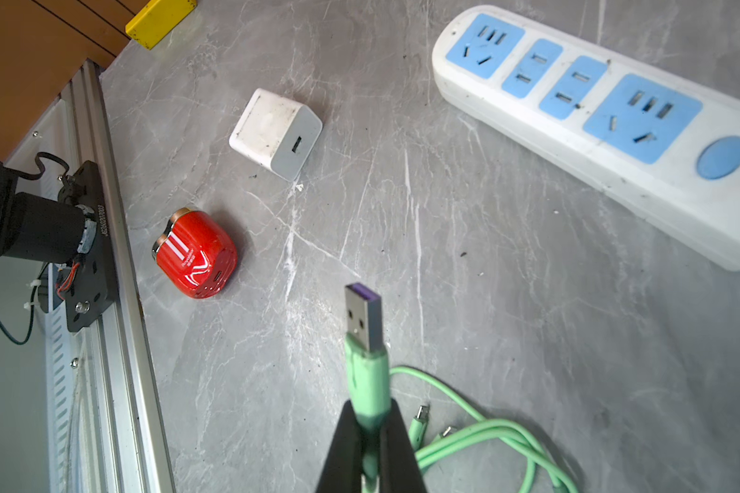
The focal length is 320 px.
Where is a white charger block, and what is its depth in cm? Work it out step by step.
Location: (276, 132)
Endpoints: (243, 113), (311, 151)
Span in the image = sqrt((311 - 243)^2 + (151 - 113)^2) = 78 px
Physical span: about 6.2 cm
Distance from the camera = focal length * physical span / span in the image = 320 * 6.2 / 78 = 25.4 cm
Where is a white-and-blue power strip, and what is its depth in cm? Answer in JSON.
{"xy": [715, 167], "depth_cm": 13.2}
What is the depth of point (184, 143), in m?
0.340
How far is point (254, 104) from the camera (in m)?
0.258
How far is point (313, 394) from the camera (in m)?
0.212
